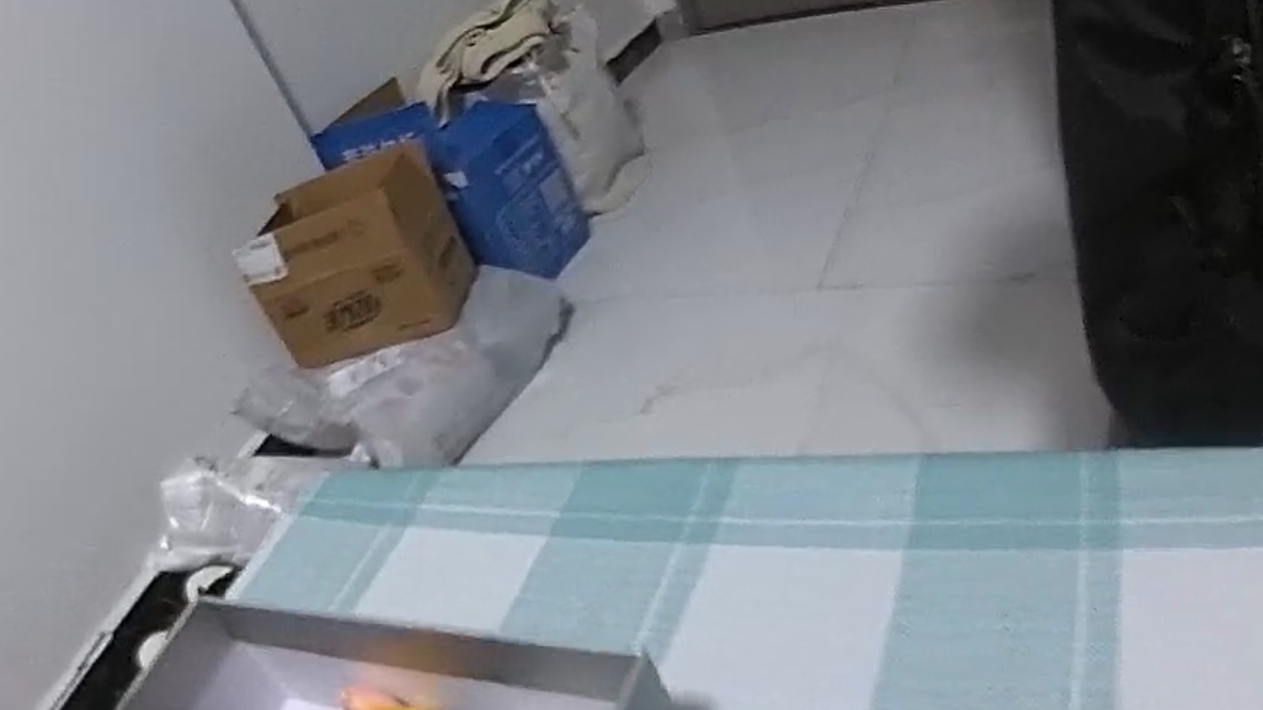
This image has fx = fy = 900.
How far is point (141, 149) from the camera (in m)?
1.080
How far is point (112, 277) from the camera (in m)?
1.067
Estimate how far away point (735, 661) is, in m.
0.279
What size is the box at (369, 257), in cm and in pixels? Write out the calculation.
Real span ≈ 28.9 cm
Edges: (263, 308), (449, 220)
Span in the image = √((449 - 263)² + (308 - 220)²) = 206 px
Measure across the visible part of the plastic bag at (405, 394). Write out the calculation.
Real span ≈ 41.2 cm
Edges: (304, 443), (564, 318)
Span in the image = √((564 - 304)² + (443 - 318)²) = 288 px
